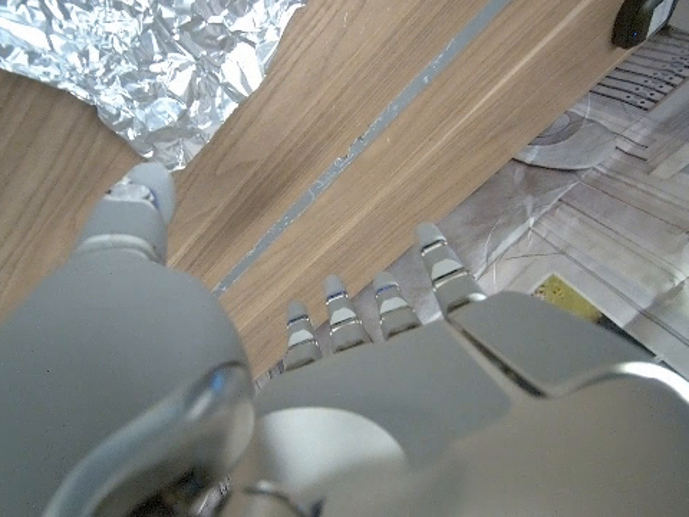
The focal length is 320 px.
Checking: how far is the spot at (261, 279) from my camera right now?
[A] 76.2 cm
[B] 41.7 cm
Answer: [B] 41.7 cm
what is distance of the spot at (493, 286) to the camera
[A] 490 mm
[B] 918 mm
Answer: [A] 490 mm
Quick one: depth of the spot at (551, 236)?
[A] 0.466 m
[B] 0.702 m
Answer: [A] 0.466 m
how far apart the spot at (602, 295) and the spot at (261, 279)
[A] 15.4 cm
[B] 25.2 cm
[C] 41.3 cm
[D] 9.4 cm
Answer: [C] 41.3 cm
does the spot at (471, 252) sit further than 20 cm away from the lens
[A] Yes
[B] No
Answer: [A] Yes
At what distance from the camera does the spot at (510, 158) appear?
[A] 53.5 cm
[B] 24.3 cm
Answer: [A] 53.5 cm
